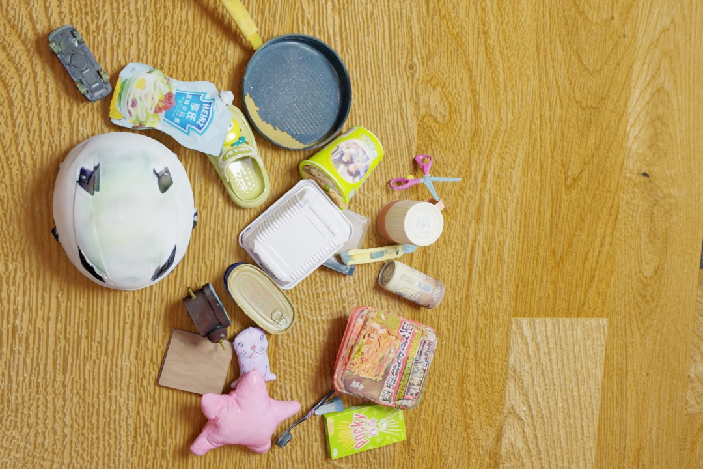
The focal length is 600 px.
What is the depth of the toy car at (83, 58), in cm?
93.2
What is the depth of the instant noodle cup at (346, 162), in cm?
104.9
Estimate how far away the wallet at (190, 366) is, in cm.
103.9
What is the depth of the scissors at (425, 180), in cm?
110.0
